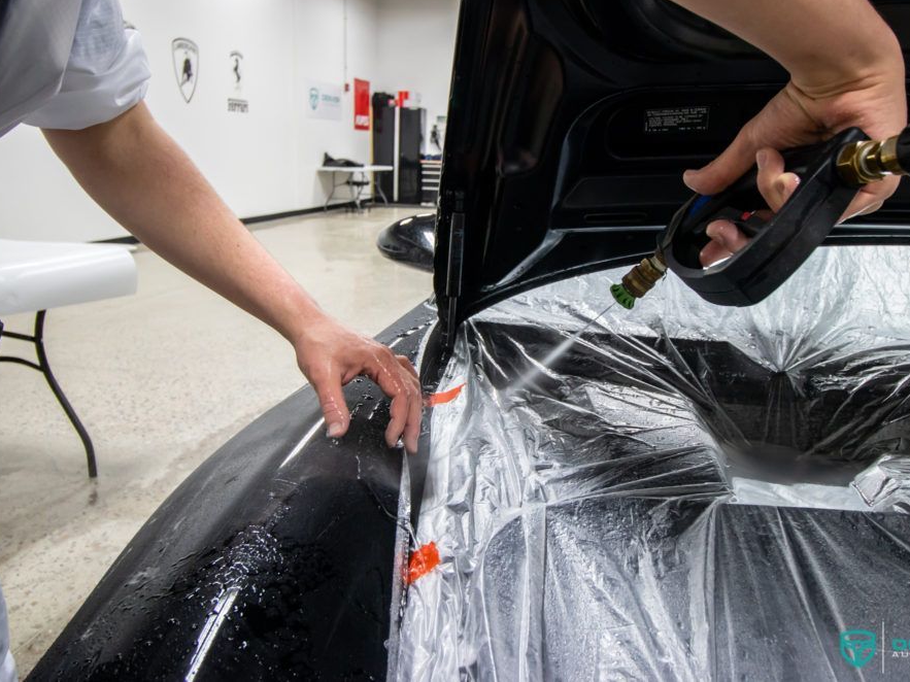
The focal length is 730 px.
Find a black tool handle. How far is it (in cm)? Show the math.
Location: (766, 237)
Endpoints: (683, 281), (867, 138)
Size in the image = sqrt((867 - 683)^2 + (281 - 138)^2) = 233 px
Actual size: about 15.0 cm
Distance from the camera = focal length * actual size / size in the image = 730 * 15.0 / 233 = 47.0 cm
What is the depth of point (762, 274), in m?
0.47
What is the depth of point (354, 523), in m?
0.52
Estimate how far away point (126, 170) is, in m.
0.62
